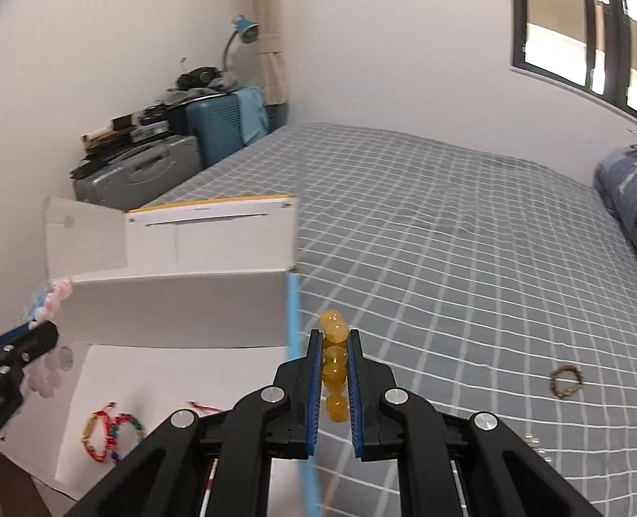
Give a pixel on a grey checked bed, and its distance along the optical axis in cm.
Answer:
(471,254), 52.1 cm

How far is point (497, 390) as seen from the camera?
0.27 meters

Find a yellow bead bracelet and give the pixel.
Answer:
(334, 371)

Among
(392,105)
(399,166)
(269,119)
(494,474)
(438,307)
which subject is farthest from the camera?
(269,119)

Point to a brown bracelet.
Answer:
(567, 383)

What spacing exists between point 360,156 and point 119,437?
3.223 ft

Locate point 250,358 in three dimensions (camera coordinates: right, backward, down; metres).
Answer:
(-0.083, -0.330, 0.120)

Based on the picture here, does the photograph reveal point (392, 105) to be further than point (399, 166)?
Yes

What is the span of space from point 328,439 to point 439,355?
173 millimetres

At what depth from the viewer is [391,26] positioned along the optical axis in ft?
2.80

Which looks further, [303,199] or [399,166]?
[399,166]

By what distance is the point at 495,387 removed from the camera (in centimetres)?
27.6

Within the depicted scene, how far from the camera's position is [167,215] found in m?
0.48

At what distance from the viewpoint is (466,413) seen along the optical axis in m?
0.25

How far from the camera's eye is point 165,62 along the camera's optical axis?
0.85m

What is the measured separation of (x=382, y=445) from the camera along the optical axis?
0.06 metres

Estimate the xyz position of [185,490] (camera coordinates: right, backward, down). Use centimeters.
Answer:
(-3.0, -4.2, 5.0)

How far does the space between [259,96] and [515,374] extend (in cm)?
127.6

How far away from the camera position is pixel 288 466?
22.4cm

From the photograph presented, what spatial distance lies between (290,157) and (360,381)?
0.97m
